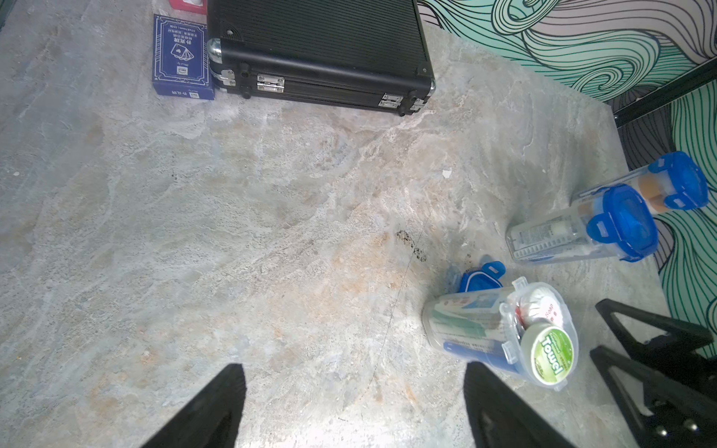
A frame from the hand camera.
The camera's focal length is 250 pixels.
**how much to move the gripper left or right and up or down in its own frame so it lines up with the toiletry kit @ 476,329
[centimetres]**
It's 11.9 cm right and 10.4 cm down.

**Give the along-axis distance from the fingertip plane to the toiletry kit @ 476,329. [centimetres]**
11.3 cm or so.

